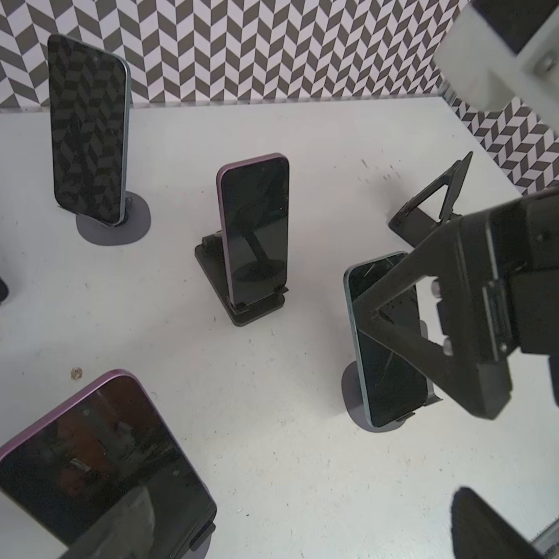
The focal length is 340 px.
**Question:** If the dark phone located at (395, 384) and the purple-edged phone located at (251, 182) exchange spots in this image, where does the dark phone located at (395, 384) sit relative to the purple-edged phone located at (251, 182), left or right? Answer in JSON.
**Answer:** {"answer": "left"}

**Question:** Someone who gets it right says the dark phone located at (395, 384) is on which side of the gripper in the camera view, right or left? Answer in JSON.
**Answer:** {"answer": "right"}

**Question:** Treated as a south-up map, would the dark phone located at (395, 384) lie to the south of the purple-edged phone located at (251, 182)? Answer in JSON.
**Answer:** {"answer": "no"}

